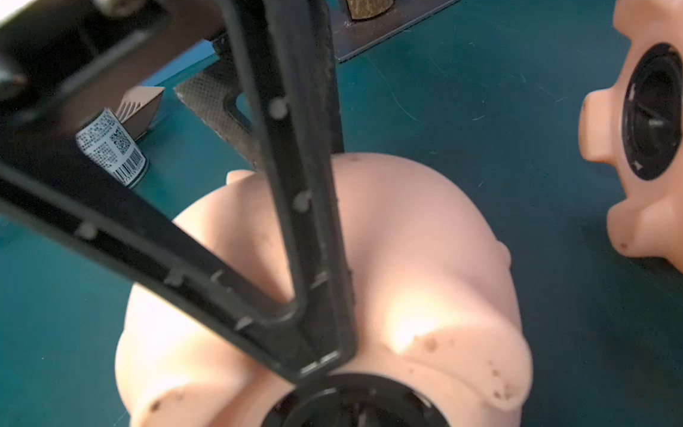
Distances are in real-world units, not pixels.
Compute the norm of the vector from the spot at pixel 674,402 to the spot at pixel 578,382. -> Approximately 28 mm.
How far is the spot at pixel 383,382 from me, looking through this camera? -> Approximately 84 mm.
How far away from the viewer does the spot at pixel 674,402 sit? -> Approximately 134 mm.
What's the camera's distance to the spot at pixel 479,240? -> Approximately 95 mm.
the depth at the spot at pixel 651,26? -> Approximately 146 mm.
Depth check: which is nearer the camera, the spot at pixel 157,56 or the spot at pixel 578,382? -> The spot at pixel 157,56.
